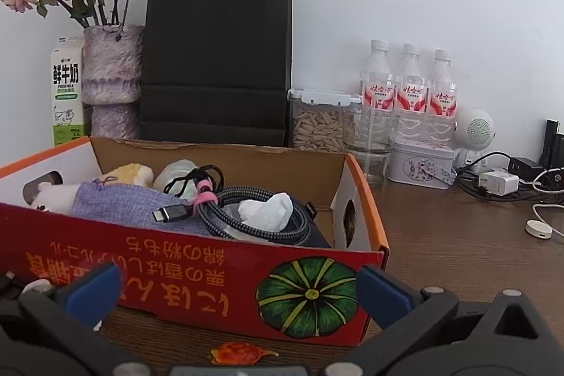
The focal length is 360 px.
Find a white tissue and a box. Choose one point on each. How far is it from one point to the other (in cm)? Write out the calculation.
White tissue: at (272, 214), depth ≈ 25.6 cm
Box: at (194, 280), depth ≈ 20.5 cm
Difference across the image ≈ 6.0 cm
Depth difference = 25.6 - 20.5 = 5.1 cm
Straight-line distance = √(difference across the image² + depth difference²) = √(6.0² + 5.1²) = 7.9 cm
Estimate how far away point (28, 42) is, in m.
0.76
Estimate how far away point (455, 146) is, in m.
0.59
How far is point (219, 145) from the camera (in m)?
0.42
